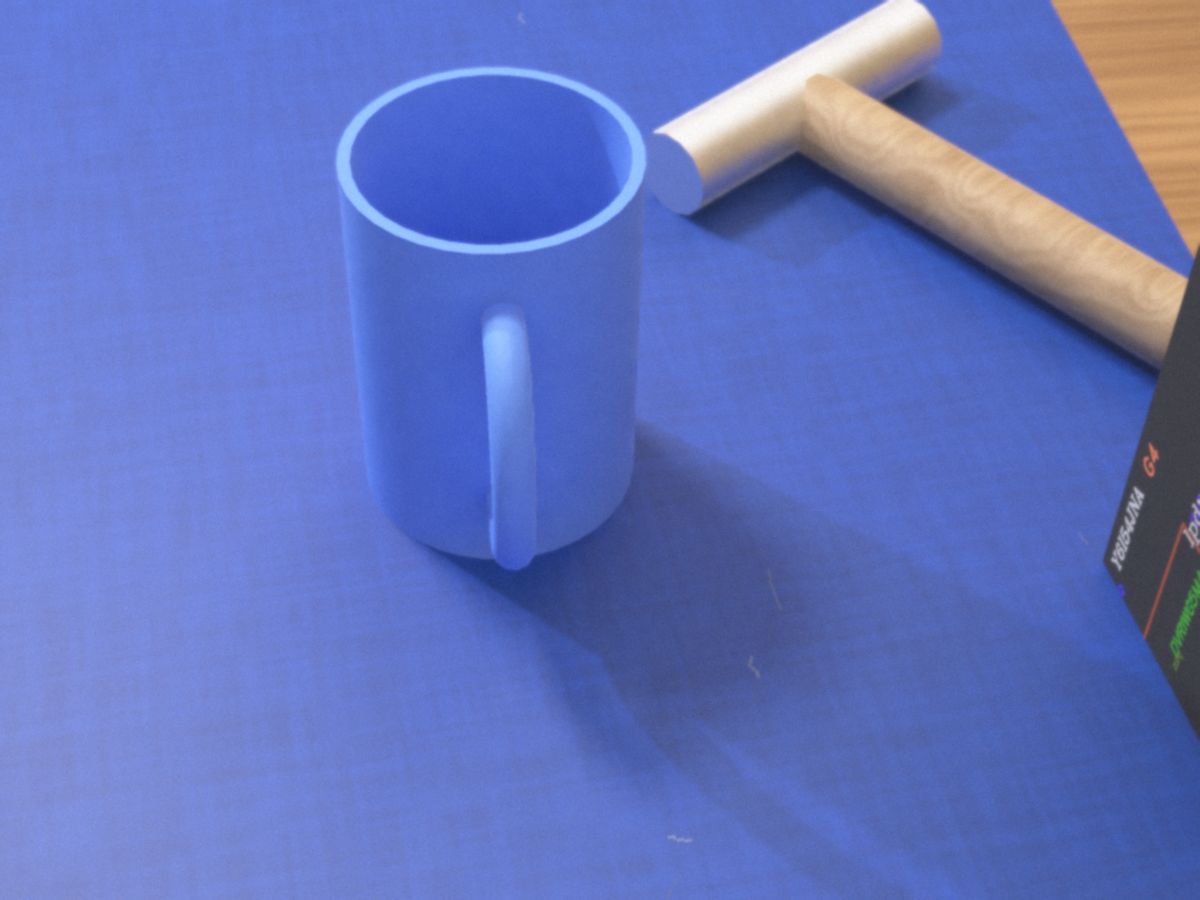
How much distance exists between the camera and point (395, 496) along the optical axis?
48.4 cm

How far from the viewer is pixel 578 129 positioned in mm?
465

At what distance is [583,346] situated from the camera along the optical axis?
0.443m

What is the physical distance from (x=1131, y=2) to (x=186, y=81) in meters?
0.325

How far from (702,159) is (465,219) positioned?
0.335ft

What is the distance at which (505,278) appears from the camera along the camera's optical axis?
1.377ft

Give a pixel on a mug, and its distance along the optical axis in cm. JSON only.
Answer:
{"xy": [495, 306], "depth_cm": 42.3}

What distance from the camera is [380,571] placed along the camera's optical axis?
18.94 inches

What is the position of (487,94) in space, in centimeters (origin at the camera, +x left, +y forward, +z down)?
(2.7, 46.6, -8.6)

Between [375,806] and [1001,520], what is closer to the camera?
[375,806]

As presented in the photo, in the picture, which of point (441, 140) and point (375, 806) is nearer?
point (375, 806)

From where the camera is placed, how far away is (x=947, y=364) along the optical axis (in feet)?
1.767

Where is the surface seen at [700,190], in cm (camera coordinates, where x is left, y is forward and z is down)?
(-3.0, 57.0, -7.7)

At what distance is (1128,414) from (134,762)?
0.277m

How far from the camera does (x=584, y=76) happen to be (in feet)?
2.081

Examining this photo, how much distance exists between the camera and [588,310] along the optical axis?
1.433ft

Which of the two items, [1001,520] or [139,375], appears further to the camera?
[139,375]
